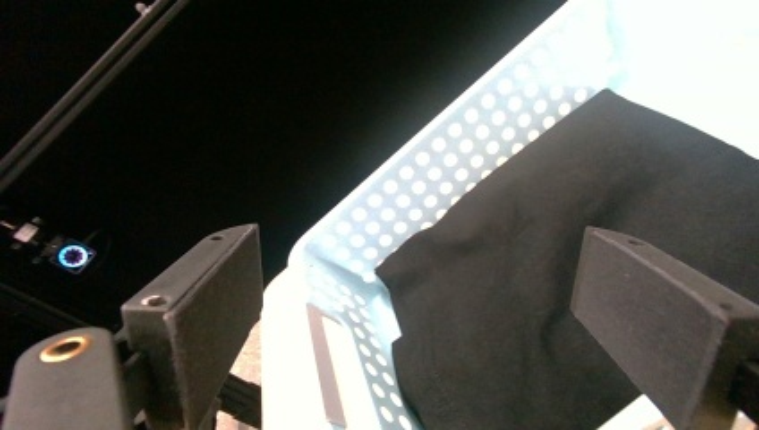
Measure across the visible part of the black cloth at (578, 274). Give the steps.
Real span ≈ 21.2 cm
Opposite edges: (411, 405), (737, 150)
Span in pixels = √((737 − 411)² + (405 − 150)²) = 414 px
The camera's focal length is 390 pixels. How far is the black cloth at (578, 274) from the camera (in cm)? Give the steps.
Depth = focal length × real span ÷ span in pixels = 390 × 21.2 ÷ 414 = 20.0 cm
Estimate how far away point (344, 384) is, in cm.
19.6
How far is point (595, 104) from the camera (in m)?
0.275
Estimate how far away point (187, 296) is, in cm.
6.5
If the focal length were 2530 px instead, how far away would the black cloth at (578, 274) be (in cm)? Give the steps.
Depth = focal length × real span ÷ span in pixels = 2530 × 21.2 ÷ 414 = 129.6 cm
